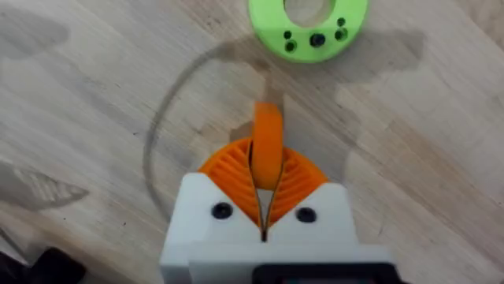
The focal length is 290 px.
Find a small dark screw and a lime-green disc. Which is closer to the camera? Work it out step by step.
Small dark screw: pixel (223, 208), depth: about 14.1 cm
Lime-green disc: pixel (303, 44), depth: about 21.5 cm
Depths: 14.1 < 21.5
Closer to the camera: small dark screw
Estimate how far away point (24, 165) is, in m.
0.27
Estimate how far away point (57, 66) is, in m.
0.24
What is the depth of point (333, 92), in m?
0.24
